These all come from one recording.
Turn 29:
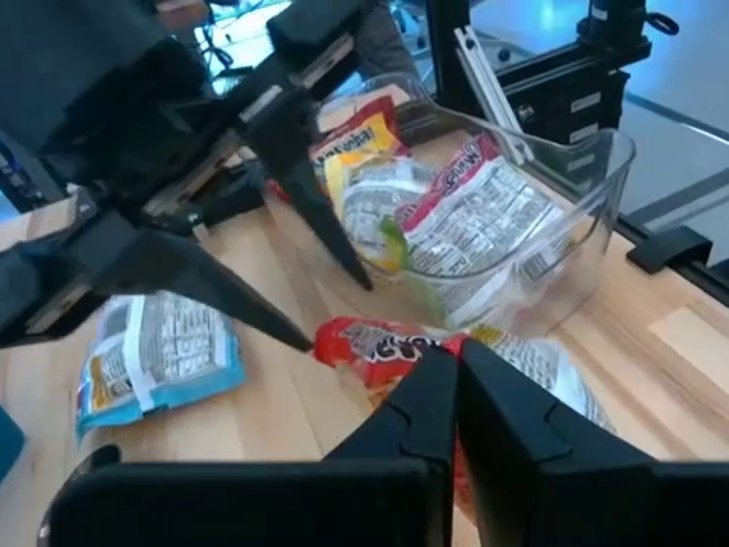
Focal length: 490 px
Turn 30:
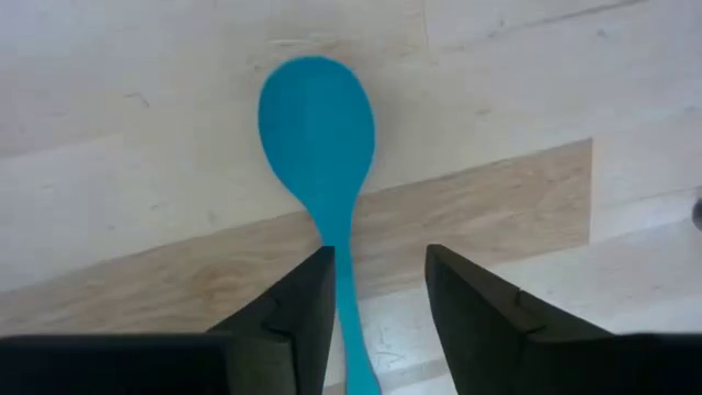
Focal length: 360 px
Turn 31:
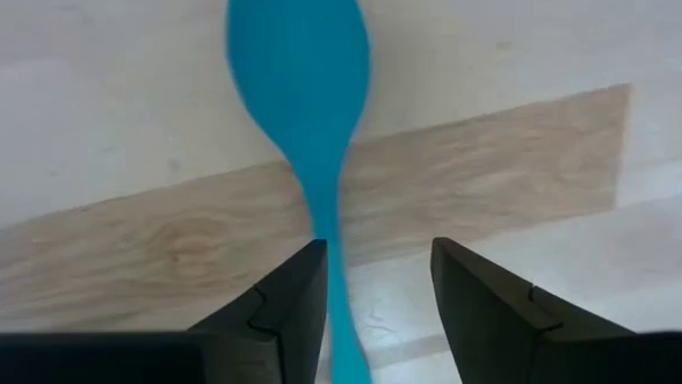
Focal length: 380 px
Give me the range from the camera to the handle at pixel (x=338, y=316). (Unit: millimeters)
Measured from the camera, the handle at pixel (x=338, y=316) is 148 millimeters away.

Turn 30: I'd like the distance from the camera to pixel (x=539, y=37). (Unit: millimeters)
Along the camera's viewing axis, pixel (x=539, y=37) is 116 millimeters out.

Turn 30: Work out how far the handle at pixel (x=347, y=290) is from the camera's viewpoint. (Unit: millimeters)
Looking through the camera, the handle at pixel (x=347, y=290) is about 145 millimeters away.

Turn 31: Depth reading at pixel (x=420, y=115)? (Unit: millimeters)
The camera is separated from pixel (x=420, y=115) by 115 millimeters.

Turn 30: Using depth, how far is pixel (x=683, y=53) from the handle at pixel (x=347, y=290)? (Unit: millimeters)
Pixel (x=683, y=53) and the handle at pixel (x=347, y=290) are 147 millimeters apart.

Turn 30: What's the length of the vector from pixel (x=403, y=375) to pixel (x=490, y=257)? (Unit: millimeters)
The distance from pixel (x=403, y=375) to pixel (x=490, y=257) is 73 millimeters.

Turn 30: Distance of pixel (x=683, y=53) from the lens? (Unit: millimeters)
The distance from the camera to pixel (x=683, y=53) is 121 millimeters.

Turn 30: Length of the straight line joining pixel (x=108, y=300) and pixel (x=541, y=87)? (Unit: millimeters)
The 3D distance between pixel (x=108, y=300) and pixel (x=541, y=87) comes to 184 millimeters.

